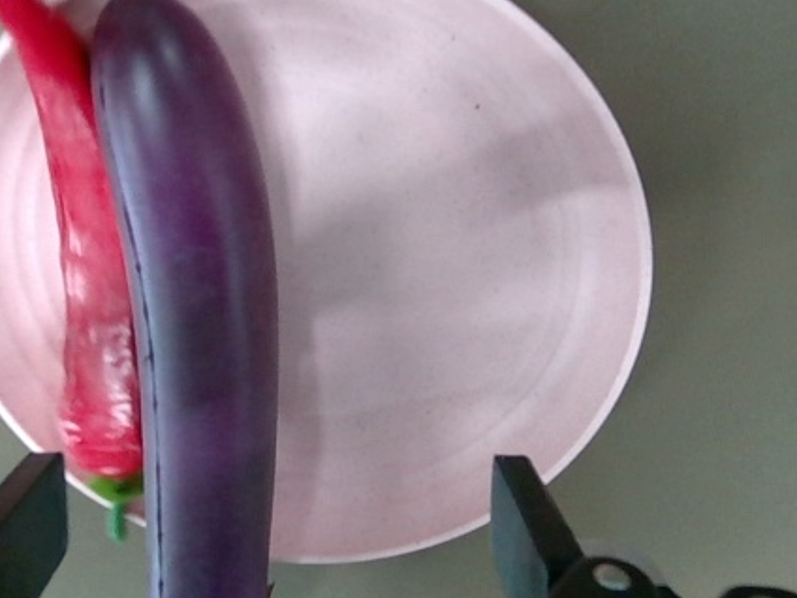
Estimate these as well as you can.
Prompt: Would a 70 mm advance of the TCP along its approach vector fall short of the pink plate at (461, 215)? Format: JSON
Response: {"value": false}

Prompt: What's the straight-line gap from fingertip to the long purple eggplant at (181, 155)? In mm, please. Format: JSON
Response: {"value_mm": 76}

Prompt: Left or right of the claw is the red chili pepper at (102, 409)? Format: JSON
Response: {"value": "left"}

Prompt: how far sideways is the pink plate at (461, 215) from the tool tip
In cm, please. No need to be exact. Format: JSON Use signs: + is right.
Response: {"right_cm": 5}

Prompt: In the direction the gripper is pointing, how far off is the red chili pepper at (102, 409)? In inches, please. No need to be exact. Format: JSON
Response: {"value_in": 2}

